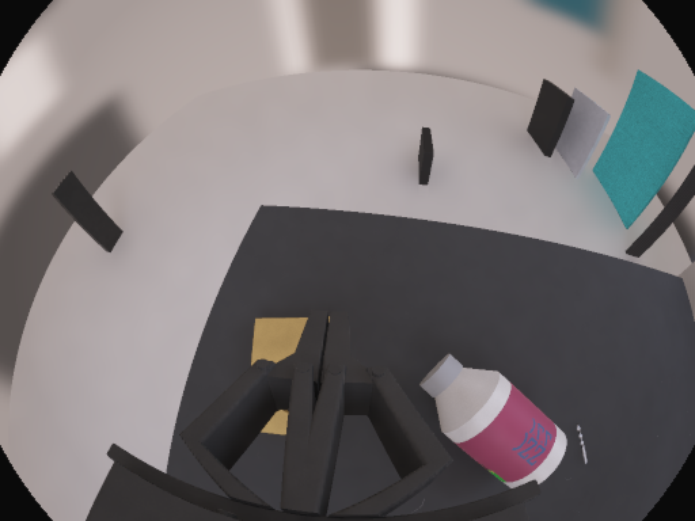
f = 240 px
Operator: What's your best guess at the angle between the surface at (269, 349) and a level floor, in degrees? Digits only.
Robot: 0
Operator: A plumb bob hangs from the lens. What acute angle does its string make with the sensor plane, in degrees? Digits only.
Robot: 57
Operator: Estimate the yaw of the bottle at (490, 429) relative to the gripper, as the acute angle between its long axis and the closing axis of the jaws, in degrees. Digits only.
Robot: 46
